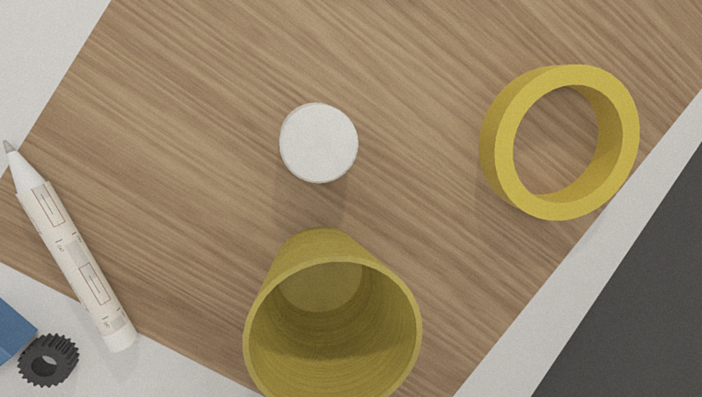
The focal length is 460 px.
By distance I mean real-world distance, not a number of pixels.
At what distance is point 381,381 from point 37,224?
21.3 centimetres

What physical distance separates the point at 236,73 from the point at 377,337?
179 mm

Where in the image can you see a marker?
(70, 253)

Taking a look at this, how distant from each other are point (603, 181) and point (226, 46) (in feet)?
0.838

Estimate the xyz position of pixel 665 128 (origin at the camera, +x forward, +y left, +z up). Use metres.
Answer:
(0.331, -0.224, 0.050)

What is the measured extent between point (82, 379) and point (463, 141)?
30.0cm

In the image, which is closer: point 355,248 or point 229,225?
point 355,248

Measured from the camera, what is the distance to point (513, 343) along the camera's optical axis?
35.6 cm

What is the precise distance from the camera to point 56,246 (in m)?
0.269

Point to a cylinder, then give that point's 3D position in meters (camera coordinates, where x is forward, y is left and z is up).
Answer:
[318, 142], at (0.267, 0.019, 0.032)

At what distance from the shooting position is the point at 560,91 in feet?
1.023

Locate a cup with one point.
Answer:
(330, 322)

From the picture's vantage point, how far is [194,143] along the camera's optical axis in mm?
284

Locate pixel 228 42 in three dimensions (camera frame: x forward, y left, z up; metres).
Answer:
(0.273, 0.072, 0.092)

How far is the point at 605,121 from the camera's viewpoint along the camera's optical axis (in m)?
0.313

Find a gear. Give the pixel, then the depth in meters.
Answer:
[45, 369], 0.298 meters

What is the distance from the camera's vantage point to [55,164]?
27.5cm

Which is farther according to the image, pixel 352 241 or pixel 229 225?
pixel 229 225

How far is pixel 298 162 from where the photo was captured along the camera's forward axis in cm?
26.8

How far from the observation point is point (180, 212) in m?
0.293

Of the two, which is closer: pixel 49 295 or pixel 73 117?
pixel 73 117
